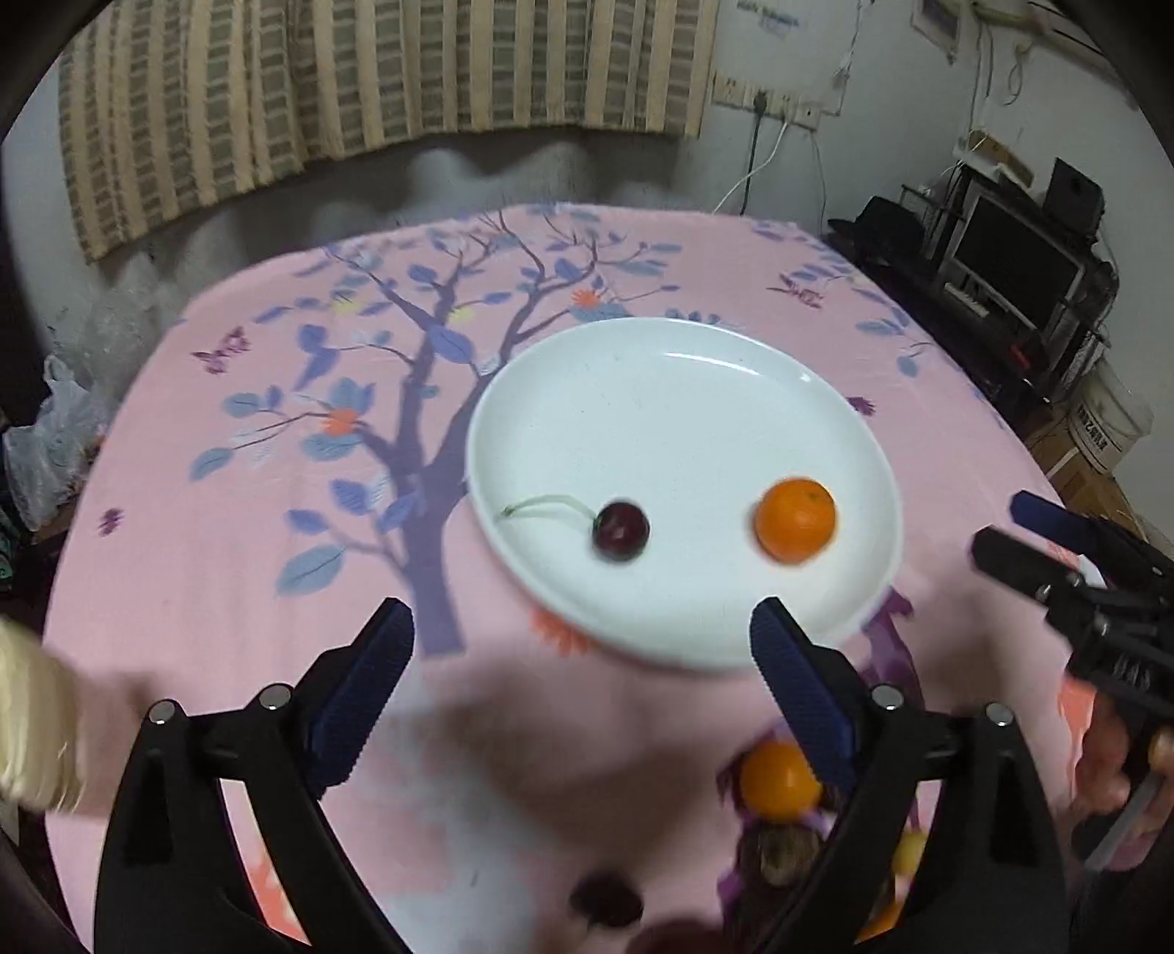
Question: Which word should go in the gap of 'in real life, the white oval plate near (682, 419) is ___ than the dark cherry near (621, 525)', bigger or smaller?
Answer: Bigger

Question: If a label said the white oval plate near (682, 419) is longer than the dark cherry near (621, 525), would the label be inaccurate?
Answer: No

